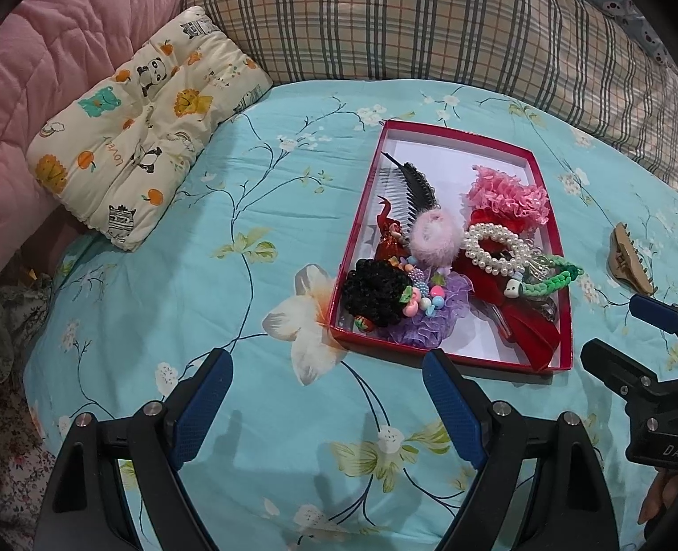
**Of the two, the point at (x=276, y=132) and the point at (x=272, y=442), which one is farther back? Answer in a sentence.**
The point at (x=276, y=132) sits farther back.

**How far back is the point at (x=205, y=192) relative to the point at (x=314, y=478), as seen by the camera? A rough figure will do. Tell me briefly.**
by 184 mm

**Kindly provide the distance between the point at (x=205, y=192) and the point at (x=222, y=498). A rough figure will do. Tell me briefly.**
Best guess: 354 mm.

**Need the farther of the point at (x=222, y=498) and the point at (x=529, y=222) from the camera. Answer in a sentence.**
The point at (x=529, y=222) lies farther out.

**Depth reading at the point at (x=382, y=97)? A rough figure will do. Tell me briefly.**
369 mm.

